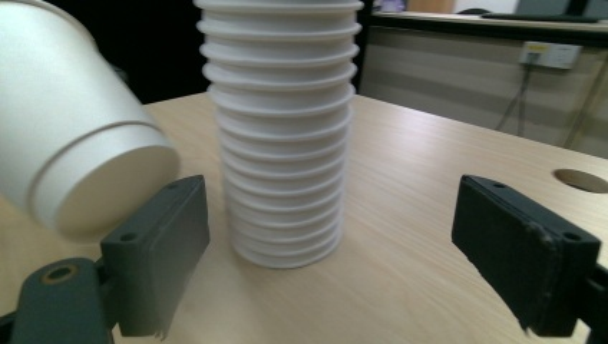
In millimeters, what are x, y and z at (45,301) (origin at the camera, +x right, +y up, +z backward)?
(-43, -22, -52)

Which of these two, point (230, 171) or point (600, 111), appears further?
point (600, 111)

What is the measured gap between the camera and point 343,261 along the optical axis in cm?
21.9

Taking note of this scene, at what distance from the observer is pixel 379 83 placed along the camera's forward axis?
178.2cm

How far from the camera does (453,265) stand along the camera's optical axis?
0.216 meters

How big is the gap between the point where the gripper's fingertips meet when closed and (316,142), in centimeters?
6.4

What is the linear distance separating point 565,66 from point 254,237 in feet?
4.870

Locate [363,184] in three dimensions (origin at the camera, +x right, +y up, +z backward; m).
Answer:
(0.060, -0.013, -0.312)

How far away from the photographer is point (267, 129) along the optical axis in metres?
0.163

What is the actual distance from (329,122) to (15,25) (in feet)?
0.524

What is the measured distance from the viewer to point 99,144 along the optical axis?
13.5 centimetres

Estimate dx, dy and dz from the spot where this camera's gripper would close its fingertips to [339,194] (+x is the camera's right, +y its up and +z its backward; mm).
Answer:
(15, -8, -94)

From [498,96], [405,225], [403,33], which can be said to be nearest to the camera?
[405,225]

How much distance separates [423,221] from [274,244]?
13.4 cm

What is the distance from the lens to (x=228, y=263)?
21.6 centimetres

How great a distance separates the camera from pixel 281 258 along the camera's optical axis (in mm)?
206

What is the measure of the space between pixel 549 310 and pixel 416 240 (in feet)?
0.586

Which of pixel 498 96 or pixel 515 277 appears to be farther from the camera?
pixel 498 96

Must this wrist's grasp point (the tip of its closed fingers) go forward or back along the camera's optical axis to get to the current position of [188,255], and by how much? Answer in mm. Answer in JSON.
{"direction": "back", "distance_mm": 28}

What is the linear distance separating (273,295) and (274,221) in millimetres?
46

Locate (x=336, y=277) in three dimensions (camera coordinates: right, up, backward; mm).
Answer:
(22, -70, -206)

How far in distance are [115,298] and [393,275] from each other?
18.0cm

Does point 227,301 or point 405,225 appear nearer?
point 227,301

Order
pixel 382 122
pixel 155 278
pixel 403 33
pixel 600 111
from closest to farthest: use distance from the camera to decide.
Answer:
pixel 155 278 → pixel 382 122 → pixel 600 111 → pixel 403 33

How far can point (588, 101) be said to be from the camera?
46.57 inches

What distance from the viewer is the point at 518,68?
1303 millimetres

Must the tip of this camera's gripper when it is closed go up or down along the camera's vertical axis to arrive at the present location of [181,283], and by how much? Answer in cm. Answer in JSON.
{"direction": "down", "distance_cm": 2.2}
